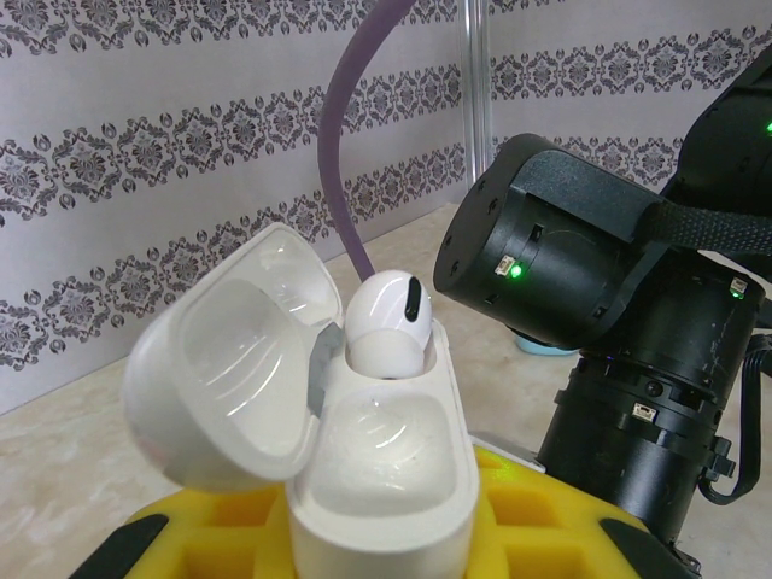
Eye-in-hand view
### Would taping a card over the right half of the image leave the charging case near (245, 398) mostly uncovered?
yes

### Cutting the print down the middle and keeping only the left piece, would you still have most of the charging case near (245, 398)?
yes

